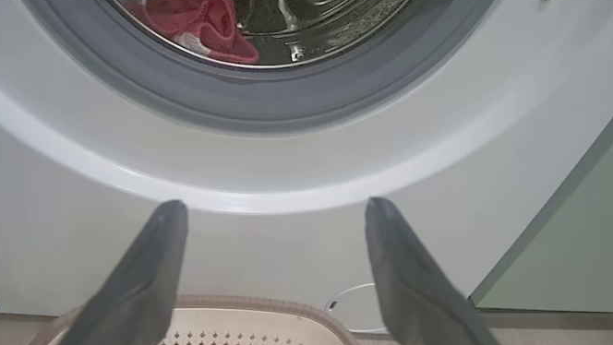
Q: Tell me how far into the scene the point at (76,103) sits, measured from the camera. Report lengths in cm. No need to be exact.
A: ~36 centimeters
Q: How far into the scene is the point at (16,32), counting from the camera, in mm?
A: ~315 millimeters
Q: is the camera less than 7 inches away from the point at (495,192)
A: no
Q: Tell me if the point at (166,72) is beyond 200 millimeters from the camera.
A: yes
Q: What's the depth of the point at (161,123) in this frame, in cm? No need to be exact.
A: ~38 centimeters
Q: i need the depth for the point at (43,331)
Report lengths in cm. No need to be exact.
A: ~39 centimeters
